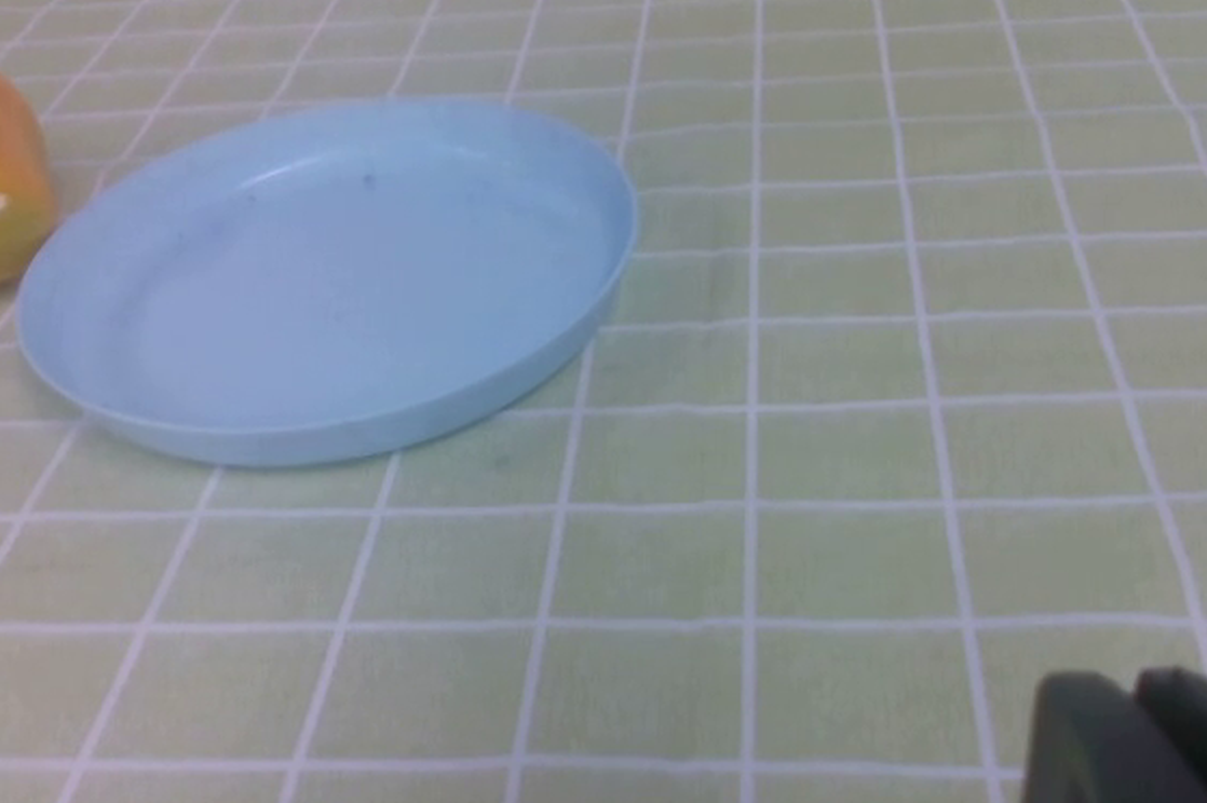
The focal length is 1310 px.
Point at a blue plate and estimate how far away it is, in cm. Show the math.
Pixel: (335, 277)
Edge pixels: (20, 347), (638, 223)
Apparent size = √((638 − 20)² + (347 − 223)²) = 630 px
Real size ≈ 19.1 cm
Depth = focal length × real size / apparent size = 1310 × 19.1 / 630 = 39.7 cm
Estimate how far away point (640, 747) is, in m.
0.285
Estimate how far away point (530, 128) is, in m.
0.476
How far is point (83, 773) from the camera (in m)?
0.294
